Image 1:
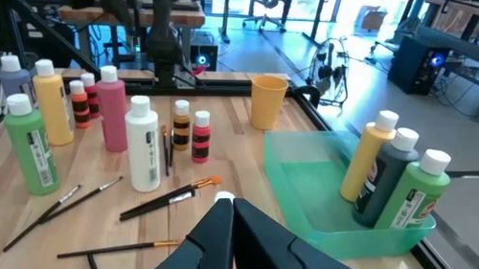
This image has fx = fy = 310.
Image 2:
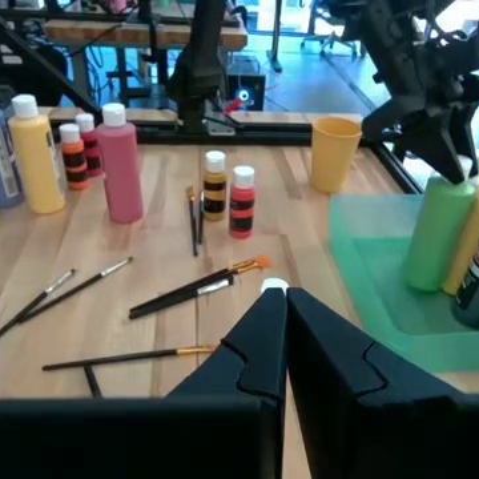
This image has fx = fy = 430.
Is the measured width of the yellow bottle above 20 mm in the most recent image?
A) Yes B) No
A)

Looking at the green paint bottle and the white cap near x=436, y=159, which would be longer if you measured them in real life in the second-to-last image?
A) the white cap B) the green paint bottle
B)

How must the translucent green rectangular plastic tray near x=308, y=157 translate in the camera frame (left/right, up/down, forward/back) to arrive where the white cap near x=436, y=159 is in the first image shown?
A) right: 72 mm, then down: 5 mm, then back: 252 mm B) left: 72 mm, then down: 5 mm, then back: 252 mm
A)

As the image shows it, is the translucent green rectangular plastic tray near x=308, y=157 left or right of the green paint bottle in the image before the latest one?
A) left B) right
B)

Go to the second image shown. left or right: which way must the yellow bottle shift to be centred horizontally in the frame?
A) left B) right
B)

